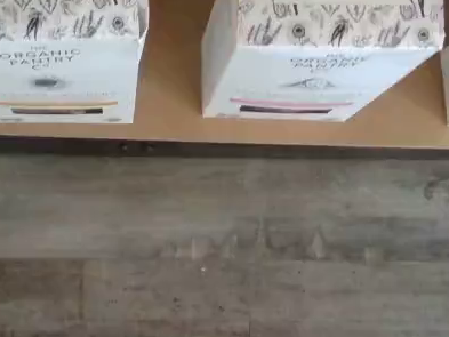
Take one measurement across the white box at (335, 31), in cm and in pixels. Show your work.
True size ≈ 16.0 cm
Endpoints: (209, 27), (444, 35)
Size in the image = √((444 - 209)² + (35 - 27)²) = 235 px
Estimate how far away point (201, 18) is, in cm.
59.2
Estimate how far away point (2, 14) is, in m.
0.394
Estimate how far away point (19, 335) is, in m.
0.612
